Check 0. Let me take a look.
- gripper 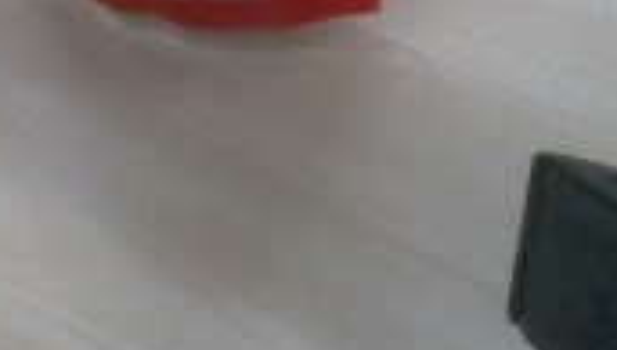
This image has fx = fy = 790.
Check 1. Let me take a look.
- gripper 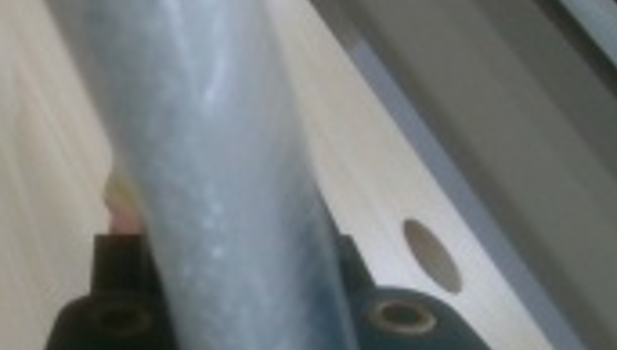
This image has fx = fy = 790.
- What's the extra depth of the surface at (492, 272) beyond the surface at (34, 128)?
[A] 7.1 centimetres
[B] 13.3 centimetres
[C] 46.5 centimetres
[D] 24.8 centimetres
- [D] 24.8 centimetres
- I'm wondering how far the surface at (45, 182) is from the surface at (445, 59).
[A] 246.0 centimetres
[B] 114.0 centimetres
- [B] 114.0 centimetres
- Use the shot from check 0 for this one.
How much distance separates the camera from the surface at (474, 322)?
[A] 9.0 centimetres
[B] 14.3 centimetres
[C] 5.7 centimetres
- [B] 14.3 centimetres
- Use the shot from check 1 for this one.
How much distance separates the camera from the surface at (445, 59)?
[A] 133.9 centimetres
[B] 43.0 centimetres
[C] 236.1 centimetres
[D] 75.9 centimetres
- [A] 133.9 centimetres
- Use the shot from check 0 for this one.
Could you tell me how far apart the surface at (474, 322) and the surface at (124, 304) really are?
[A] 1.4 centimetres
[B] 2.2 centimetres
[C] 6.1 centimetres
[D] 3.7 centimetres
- [C] 6.1 centimetres
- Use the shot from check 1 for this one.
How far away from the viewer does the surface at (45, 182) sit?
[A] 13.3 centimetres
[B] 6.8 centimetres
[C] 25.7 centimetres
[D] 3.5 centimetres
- [C] 25.7 centimetres
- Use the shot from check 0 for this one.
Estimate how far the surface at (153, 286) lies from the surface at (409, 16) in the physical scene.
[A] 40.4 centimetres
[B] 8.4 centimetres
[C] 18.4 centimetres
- [B] 8.4 centimetres
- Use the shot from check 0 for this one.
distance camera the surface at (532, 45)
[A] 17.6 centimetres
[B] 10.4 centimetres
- [A] 17.6 centimetres
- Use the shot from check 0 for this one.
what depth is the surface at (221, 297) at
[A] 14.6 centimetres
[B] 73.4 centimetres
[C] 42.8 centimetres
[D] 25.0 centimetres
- [A] 14.6 centimetres
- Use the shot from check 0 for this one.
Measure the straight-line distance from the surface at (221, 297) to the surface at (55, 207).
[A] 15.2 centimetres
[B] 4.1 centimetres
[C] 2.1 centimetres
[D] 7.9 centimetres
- [B] 4.1 centimetres
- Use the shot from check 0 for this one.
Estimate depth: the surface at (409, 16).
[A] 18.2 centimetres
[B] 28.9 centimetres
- [A] 18.2 centimetres
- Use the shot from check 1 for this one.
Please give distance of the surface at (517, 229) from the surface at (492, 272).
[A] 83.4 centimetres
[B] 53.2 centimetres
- [A] 83.4 centimetres
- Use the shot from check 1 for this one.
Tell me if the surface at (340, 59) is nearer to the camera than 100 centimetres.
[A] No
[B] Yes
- [B] Yes
